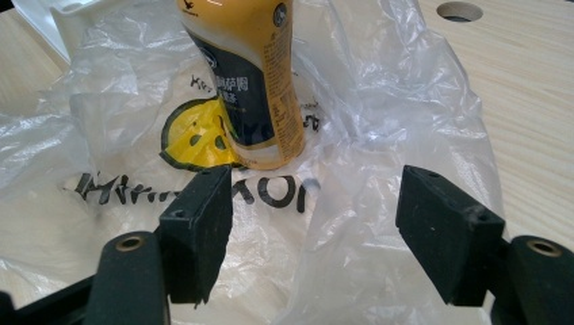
From the camera's viewpoint, the farther of the spot at pixel column 467, row 35 and the glossy bottle located at column 253, row 81 is the spot at pixel column 467, row 35.
The spot at pixel column 444, row 272 lies at roughly 7.4 centimetres from the camera.
Between the glossy bottle located at column 253, row 81 and the spot at pixel column 206, row 22, the distance is 3.9 centimetres.
The distance from the spot at pixel column 439, row 42 to the spot at pixel column 477, row 290 is 16.7 centimetres.
Taking depth into account, the spot at pixel column 444, row 272 and the spot at pixel column 467, row 35 are 32.5 centimetres apart.
In the comparison between the spot at pixel column 439, row 42 and the spot at pixel column 477, row 290, the closer to the camera is the spot at pixel column 477, row 290.
Seen from the camera, the spot at pixel column 206, row 22 lies at a depth of 13.2 centimetres.
In this image, the depth of the spot at pixel column 217, row 62 is roughly 15.3 centimetres.
